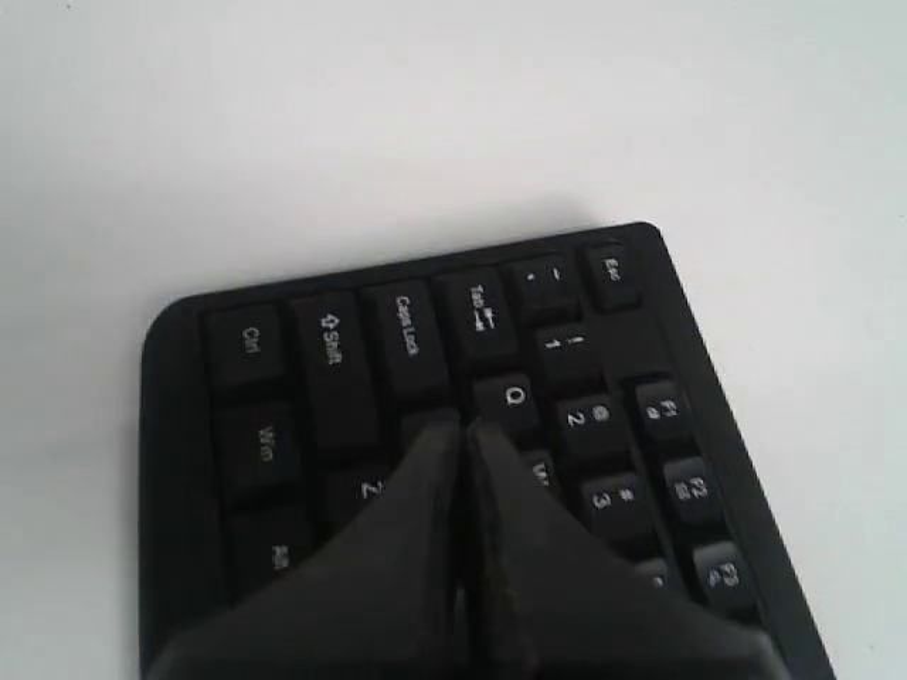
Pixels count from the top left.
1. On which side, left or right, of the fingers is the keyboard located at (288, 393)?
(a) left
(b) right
a
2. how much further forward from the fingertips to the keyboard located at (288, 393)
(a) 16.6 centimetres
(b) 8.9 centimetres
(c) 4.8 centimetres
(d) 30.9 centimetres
c
